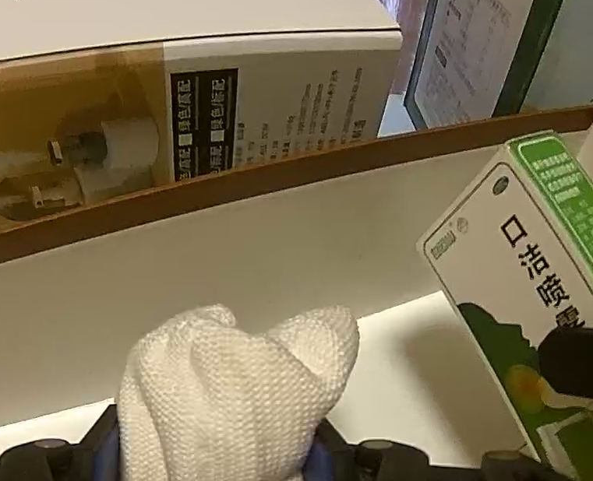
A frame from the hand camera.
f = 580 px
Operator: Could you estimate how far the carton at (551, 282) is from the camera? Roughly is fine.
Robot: About 15 centimetres
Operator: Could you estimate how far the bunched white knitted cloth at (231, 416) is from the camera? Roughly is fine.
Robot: About 12 centimetres
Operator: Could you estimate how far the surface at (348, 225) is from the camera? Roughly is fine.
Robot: About 22 centimetres
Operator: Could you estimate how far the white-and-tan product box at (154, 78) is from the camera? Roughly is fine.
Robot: About 20 centimetres
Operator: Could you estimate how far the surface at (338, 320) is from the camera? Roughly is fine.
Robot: About 14 centimetres
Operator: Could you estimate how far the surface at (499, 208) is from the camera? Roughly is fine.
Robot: About 16 centimetres
